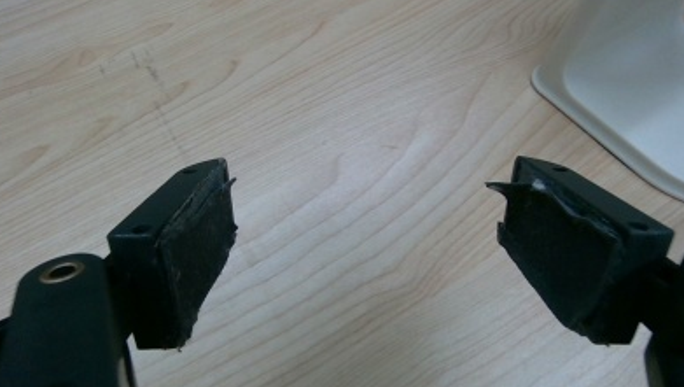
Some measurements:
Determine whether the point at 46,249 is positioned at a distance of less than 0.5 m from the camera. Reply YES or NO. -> YES
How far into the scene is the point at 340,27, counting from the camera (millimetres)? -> I'd estimate 251 mm.
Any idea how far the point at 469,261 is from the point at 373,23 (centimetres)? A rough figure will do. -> My estimate is 17 cm.
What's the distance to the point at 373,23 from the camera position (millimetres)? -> Roughly 253 mm.
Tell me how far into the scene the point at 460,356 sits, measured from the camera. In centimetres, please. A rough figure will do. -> 16 cm.
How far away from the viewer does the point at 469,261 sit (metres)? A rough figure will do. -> Maybe 0.18 m.
